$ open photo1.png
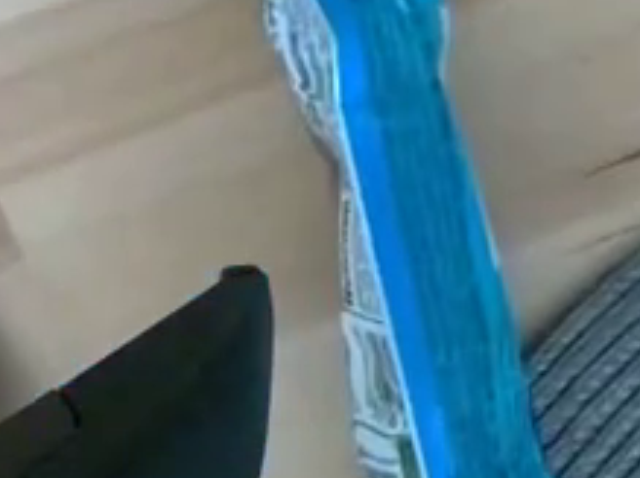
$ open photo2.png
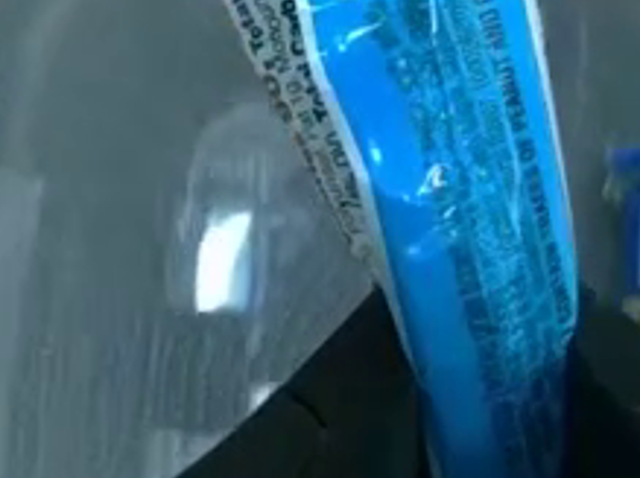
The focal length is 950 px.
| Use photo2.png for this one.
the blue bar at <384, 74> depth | 7.4 centimeters |
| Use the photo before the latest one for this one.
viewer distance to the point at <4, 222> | 17.1 centimeters |
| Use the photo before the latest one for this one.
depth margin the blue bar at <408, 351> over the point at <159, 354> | 6.6 centimeters |
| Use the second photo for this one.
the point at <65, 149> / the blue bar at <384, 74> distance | 20.9 centimeters |
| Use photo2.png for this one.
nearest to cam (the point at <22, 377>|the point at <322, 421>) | The point at <322, 421> |
